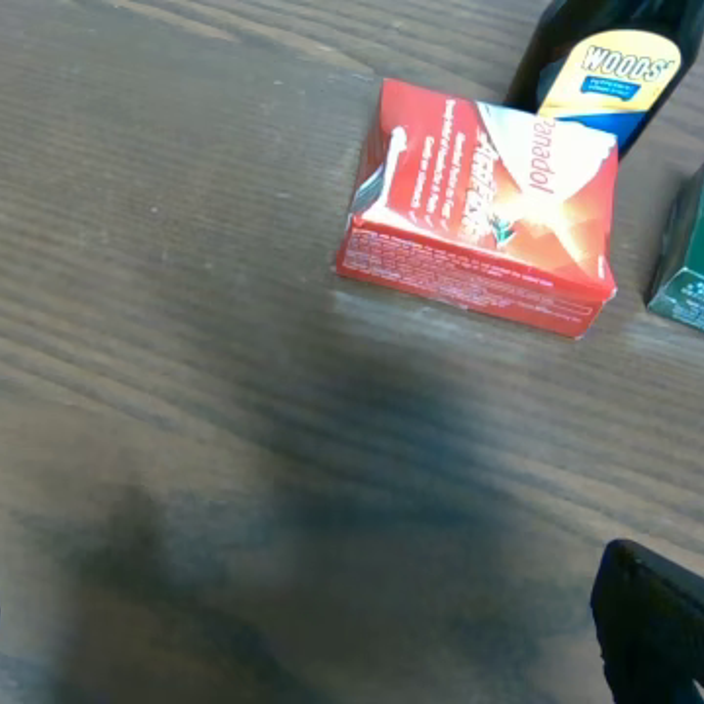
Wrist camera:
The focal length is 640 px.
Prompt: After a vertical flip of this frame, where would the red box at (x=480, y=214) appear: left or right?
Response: Right.

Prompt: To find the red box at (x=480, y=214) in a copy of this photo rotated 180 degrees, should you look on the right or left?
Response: Left.

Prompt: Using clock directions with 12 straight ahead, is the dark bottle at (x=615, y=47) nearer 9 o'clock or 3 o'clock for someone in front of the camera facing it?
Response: 9 o'clock.

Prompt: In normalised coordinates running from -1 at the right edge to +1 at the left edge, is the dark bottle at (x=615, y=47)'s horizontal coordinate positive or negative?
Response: Negative.

